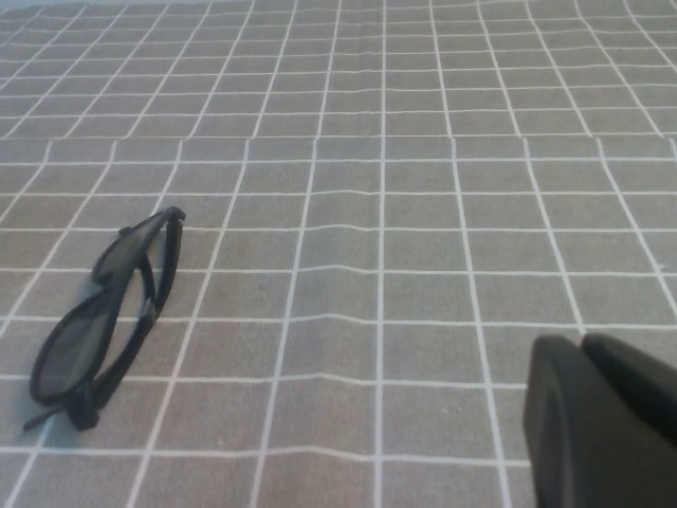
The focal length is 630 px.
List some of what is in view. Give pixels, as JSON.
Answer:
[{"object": "glasses", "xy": [107, 313]}]

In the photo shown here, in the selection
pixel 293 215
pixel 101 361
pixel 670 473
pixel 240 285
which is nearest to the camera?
pixel 670 473

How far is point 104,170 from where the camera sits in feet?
1.514

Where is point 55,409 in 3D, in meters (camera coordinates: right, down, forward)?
(-0.123, 0.067, 0.288)

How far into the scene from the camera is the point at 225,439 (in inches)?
10.78

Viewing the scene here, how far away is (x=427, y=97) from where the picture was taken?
546mm

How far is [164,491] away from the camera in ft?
0.839

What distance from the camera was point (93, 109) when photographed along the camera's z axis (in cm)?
54.4

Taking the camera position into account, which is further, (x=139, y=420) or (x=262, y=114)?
(x=262, y=114)

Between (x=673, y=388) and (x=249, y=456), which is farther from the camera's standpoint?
(x=249, y=456)

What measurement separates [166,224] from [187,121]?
6.10 inches

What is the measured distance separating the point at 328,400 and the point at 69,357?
5.13 inches

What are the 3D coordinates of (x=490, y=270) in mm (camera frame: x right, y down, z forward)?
(91, 5, 361)

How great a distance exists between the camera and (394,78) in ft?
1.907

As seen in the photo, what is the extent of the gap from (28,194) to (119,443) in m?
0.236

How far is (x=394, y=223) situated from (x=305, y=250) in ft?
0.201

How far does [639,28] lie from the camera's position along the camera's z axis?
2.180ft

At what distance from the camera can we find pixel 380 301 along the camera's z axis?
342 millimetres
